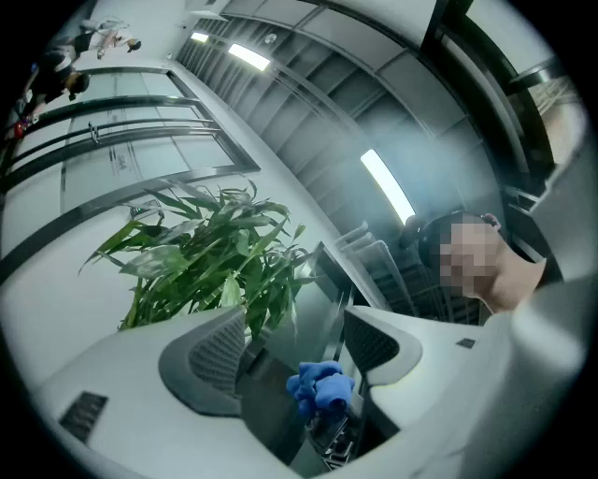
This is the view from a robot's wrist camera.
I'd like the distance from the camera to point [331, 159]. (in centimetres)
193.7 centimetres.
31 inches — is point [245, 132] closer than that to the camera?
No.
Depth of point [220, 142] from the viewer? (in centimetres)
150.1 centimetres.
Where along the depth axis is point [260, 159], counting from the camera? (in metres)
1.818 metres.
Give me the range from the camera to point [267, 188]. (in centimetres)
160.2 centimetres.
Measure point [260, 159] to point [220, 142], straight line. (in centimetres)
58.1 centimetres.
